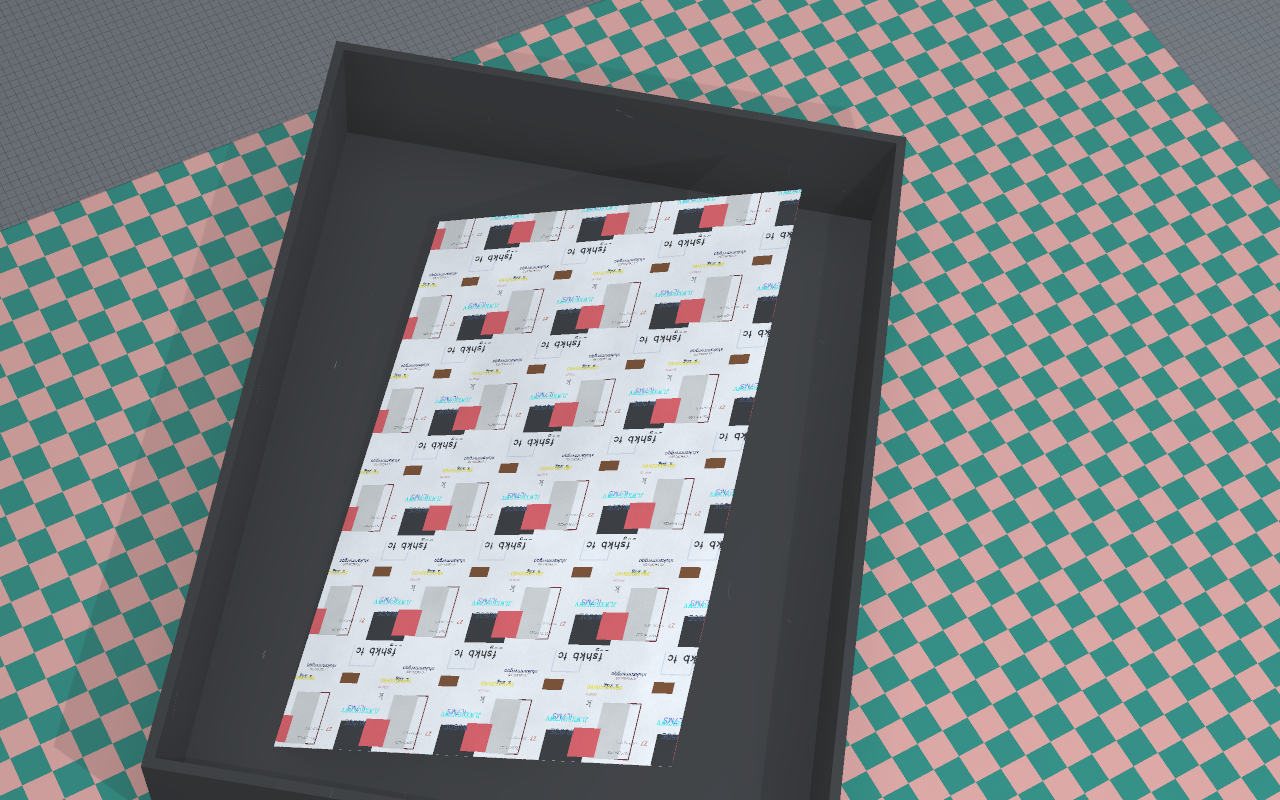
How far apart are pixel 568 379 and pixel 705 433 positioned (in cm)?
8.8

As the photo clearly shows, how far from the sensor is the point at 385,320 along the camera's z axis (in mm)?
1139

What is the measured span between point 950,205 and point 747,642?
0.959ft

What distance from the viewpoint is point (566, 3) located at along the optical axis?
2149 mm

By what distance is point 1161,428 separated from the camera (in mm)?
1152

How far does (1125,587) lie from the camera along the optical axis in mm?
1104

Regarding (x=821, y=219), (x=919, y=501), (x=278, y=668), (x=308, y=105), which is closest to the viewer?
(x=278, y=668)

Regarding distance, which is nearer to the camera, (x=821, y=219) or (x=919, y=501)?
(x=919, y=501)

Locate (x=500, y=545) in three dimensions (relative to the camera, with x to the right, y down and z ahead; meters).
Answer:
(-0.065, 0.068, 1.023)

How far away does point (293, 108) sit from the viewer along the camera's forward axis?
6.753ft

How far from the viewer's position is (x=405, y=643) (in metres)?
1.018

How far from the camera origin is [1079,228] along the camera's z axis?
1.210 m

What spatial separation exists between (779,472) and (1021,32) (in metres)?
0.334

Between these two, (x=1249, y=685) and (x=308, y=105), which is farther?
(x=308, y=105)

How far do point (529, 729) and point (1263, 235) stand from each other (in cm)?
52.8

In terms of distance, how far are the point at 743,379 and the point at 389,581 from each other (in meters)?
0.195

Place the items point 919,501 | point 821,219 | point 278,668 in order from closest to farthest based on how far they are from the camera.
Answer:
point 278,668
point 919,501
point 821,219

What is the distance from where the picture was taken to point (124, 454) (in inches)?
42.94

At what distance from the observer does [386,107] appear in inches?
46.06

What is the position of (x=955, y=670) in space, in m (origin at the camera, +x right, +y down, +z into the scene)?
(0.155, 0.133, 1.074)

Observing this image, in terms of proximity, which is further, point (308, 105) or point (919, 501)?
point (308, 105)

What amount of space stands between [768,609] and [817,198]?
241 millimetres

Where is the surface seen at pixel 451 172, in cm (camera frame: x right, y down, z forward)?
(-10.2, -12.3, 118.8)
